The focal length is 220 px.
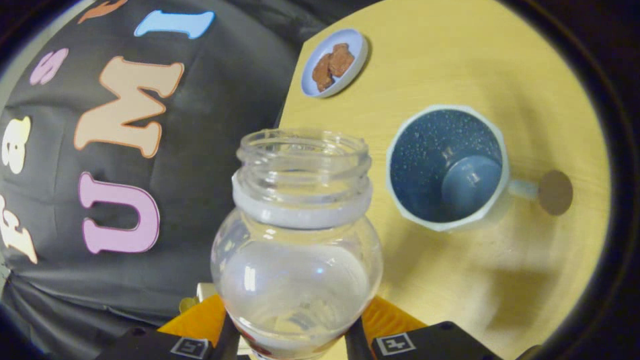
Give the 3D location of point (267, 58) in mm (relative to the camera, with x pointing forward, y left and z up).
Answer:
(614, 158, 469)

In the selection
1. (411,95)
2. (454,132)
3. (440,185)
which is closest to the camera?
(454,132)

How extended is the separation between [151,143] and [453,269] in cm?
73.0

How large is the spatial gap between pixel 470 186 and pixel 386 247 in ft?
0.417

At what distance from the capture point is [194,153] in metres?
0.573

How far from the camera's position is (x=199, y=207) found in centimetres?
60.9

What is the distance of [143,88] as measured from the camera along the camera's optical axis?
0.438 m

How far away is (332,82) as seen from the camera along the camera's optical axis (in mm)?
372

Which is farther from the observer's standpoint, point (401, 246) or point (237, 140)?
point (237, 140)

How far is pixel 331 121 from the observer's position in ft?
1.242

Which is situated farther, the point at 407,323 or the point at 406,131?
the point at 406,131

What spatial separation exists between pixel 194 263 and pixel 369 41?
0.867 meters

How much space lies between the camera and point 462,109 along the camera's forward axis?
0.105 metres

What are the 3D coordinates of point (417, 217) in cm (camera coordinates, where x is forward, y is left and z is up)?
(12.5, -6.1, -2.5)

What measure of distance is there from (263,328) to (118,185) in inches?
27.26

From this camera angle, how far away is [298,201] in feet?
0.208

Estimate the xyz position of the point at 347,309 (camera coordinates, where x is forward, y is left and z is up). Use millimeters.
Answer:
(69, -12, -55)

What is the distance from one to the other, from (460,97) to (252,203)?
0.259 metres

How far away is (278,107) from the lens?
0.682m

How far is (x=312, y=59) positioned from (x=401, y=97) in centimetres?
27.7

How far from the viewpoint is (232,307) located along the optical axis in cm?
6.7

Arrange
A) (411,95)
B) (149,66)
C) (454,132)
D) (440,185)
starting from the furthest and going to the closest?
(149,66), (411,95), (440,185), (454,132)

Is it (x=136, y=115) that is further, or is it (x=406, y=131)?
(x=136, y=115)
